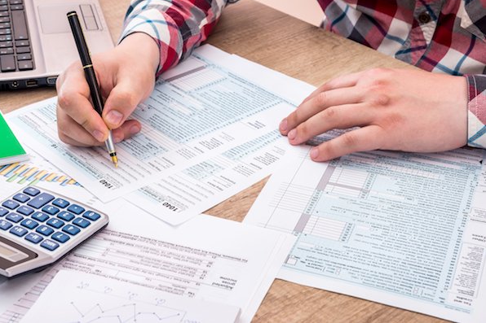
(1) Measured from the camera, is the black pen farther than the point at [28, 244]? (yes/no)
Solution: yes
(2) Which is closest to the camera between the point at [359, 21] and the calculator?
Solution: the calculator
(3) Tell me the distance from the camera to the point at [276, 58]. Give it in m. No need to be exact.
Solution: roughly 1.06 m
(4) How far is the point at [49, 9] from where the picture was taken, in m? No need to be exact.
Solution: roughly 1.13 m
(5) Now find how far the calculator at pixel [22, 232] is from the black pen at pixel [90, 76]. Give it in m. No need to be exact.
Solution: roughly 0.18 m
